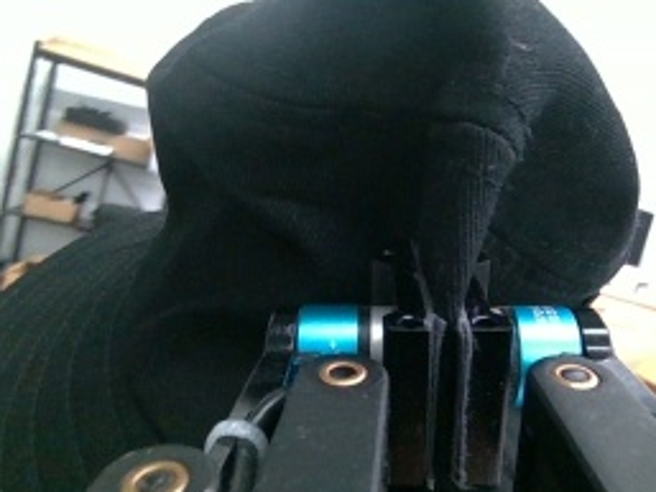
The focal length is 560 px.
Measure the straight-line distance from point (44, 110) to point (603, 184). Measure in m.
=> Around 3.26 m.
So how far away from us is point (31, 210) in this picture, in m?
=> Point (31, 210) sits about 2.84 m away.
What's the camera depth reading for point (103, 8), in m?
=> Approximately 2.87 m.
What's the length of the vector from point (31, 210) to point (103, 8), in m?
=> Close to 1.06 m.
Point (419, 455) closer than 0.2 m to the lens? Reply YES or NO.
=> YES
Note to self: check how much farther point (26, 161) is from the camera than point (603, 184). Measure in m.
=> 2.88 m farther.
